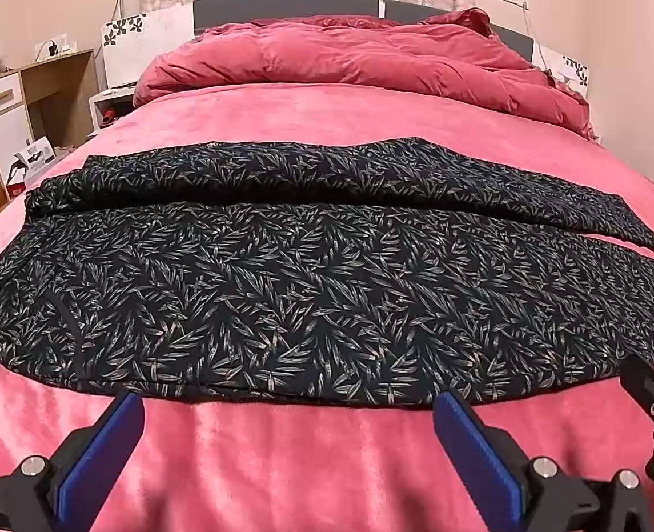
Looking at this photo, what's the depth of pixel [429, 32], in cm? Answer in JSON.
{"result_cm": 122.6}

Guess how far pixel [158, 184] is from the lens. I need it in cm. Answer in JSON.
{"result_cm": 27.4}

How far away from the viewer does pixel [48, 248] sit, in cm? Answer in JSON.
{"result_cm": 22.6}

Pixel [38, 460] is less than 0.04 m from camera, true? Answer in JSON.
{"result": false}

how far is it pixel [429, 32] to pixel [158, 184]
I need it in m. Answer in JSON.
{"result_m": 1.464}

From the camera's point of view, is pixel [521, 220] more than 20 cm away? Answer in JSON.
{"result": true}

